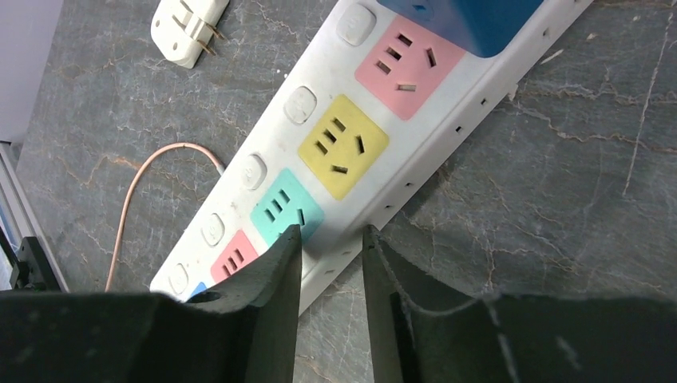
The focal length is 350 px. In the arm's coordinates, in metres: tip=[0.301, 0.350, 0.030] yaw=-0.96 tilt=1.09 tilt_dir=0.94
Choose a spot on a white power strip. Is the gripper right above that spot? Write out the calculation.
White power strip: at (370, 116)
Spot straight below the gripper: (333, 231)
Gap right in the picture ≈ 0.022 m
Gap up in the picture ≈ 0.046 m
Picture right, in the arm's axes = (cos(yaw), sin(yaw)) = (cos(-0.96), sin(-0.96)) = (0.574, -0.819)
Picture up, in the arm's axes = (-sin(yaw), cos(yaw)) = (0.819, 0.574)
Move = gap right · picture right + gap up · picture up = 0.022 · (0.574, -0.819) + 0.046 · (0.819, 0.574) = (0.050, 0.008) m
Goal = tip + move = (0.301, 0.350) + (0.050, 0.008) = (0.351, 0.358) m
Length of the move = √(0.050² + 0.008²) = 0.051 m
Lined up (within 0.02 m)? 0.051 ≥ 0.02, so no
